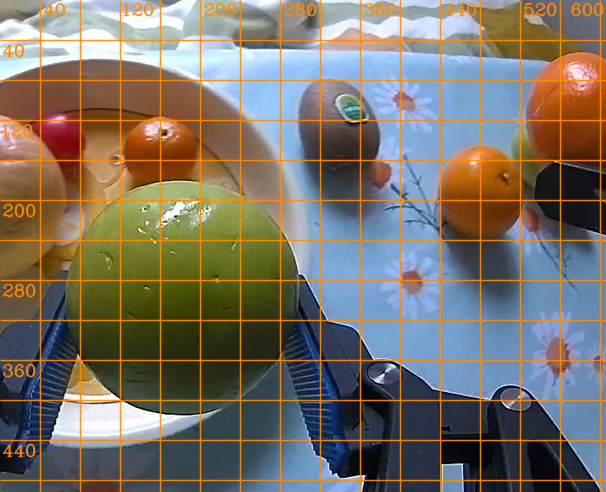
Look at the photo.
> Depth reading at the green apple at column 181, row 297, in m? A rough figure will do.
About 0.08 meters
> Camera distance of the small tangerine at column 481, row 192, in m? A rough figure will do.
About 0.26 meters
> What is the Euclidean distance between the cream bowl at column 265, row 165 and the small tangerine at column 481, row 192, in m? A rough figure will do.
About 0.13 meters
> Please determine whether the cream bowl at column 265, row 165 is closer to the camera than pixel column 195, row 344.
No
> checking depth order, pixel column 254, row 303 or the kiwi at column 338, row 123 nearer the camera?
Pixel column 254, row 303
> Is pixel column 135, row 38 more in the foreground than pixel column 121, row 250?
No
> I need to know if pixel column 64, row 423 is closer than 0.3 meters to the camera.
Yes
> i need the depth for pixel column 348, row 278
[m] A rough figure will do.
About 0.26 meters
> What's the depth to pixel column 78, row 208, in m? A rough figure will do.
About 0.21 meters
